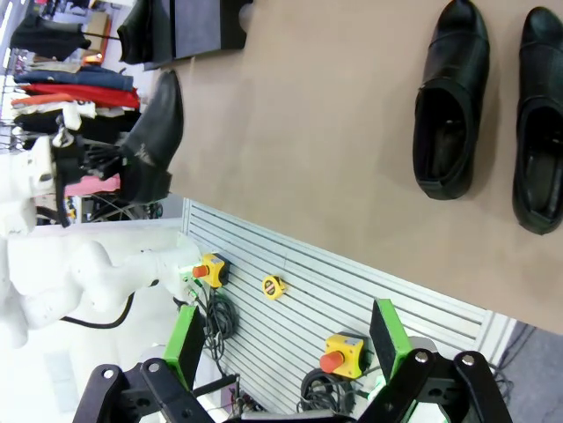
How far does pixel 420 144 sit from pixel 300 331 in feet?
1.890

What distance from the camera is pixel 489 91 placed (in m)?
0.324

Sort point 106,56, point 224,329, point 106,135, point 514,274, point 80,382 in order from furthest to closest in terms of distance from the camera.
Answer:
point 106,56
point 80,382
point 106,135
point 224,329
point 514,274

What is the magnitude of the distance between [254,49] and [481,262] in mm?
584

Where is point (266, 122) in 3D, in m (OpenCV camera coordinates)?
(-0.030, -0.190, 0.607)

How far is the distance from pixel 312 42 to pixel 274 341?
0.732 meters

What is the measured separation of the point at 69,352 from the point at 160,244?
1016 millimetres

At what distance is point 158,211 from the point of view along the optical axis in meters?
3.067

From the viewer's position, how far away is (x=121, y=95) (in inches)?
63.29

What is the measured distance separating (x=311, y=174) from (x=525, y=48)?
0.389 meters

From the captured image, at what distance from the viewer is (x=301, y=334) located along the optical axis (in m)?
0.767

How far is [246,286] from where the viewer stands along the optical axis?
0.902 meters

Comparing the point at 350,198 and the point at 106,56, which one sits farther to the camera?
the point at 106,56

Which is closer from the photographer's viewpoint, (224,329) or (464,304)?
(464,304)

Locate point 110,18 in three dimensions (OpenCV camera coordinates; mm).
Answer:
(-3323, -3888, 4710)

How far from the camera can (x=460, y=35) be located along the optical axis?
1.004 ft

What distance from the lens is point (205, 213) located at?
102.9 centimetres

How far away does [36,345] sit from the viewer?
4.876 feet

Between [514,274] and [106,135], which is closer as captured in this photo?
[514,274]

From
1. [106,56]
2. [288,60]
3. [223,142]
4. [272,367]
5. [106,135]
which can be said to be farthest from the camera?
[106,56]

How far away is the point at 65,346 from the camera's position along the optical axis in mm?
1650

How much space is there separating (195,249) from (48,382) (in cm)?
169.5

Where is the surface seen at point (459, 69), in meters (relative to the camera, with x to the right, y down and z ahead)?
(0.196, -0.165, 0.287)
